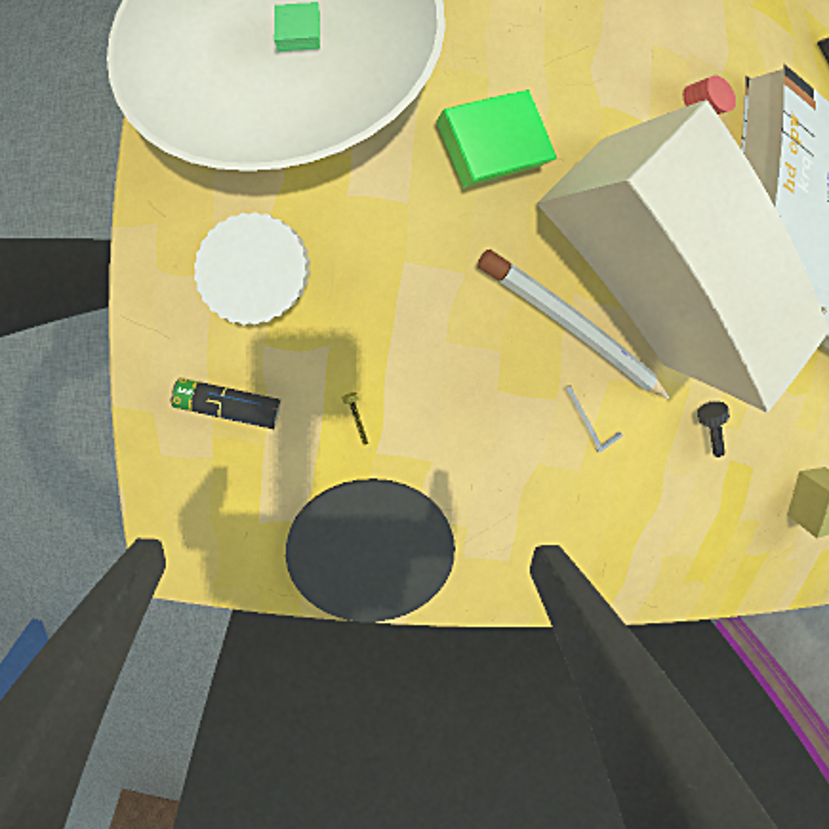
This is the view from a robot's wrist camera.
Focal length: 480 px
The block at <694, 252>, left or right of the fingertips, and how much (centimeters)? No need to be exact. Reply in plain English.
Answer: The arm's lateral step to align the jaws with the block at <694, 252> is 11 centimetres right.
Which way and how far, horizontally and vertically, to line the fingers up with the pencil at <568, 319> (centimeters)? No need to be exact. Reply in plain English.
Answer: Before approaching the pencil at <568, 319>, the arm must first move 10 centimetres right and 4 centimetres up.
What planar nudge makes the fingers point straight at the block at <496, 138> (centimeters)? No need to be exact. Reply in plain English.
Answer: Pointing the fingers straight at the block at <496, 138> calls for a shift of 6 centimetres right and 12 centimetres up.
